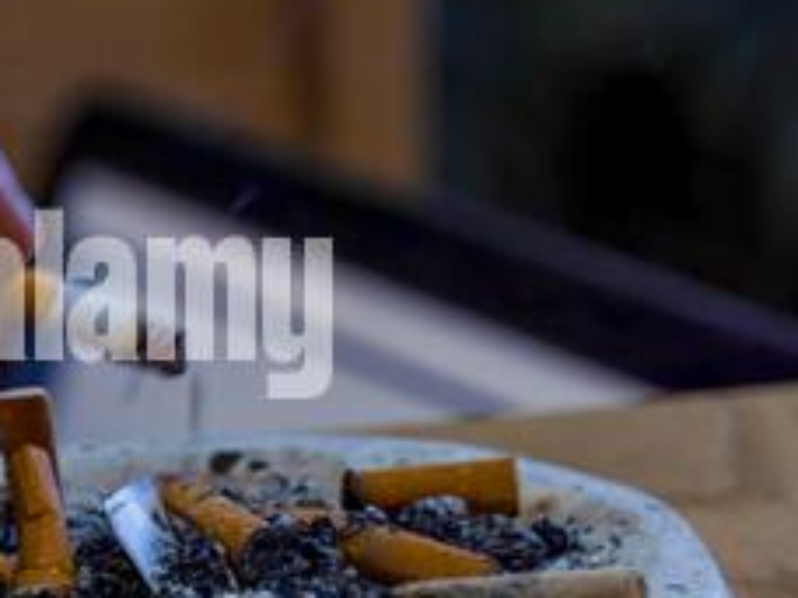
Q: Is the distance from the camera to the orange cigarette filter near (439,484) greater than the distance to pixel (540,278)? True or false?
A: False.
Q: distance from camera to pixel (173,536)? No need to be exact.
A: 685 mm.
Q: Calculate the distance from pixel (309,554) to the orange cigarette filter near (439,484). No need to be exact.
A: 33 mm.
Q: distance camera pixel (12,239)
No need to be exact.
A: 712 mm.
Q: Estimate how far from the lens pixel (309,554) is. No need to be exact.
A: 673 mm.
Q: Estimate, in the real 3D scene, the distance from pixel (12,239) to pixel (540,278). No need to be exact.
A: 275 mm.
